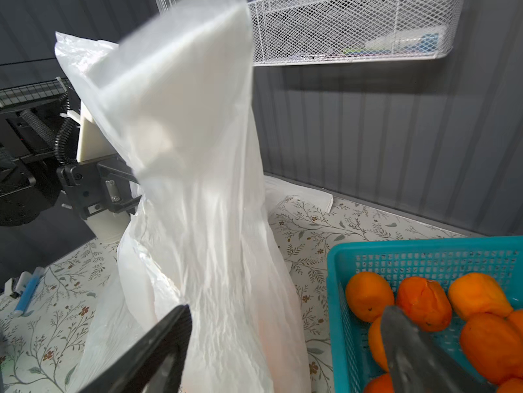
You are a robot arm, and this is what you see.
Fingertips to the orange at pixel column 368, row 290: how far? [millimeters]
Around 296 millimeters, I'd say.
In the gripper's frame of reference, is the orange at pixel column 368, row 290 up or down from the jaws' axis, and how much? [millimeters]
Shift 195 millimeters down.
